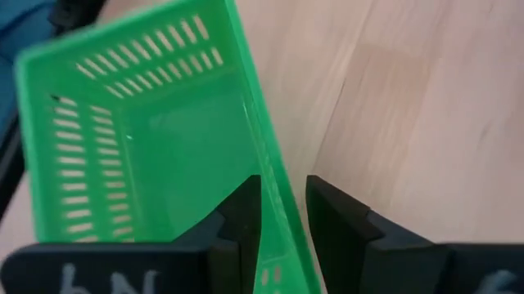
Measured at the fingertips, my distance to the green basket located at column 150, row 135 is 11.5 cm.
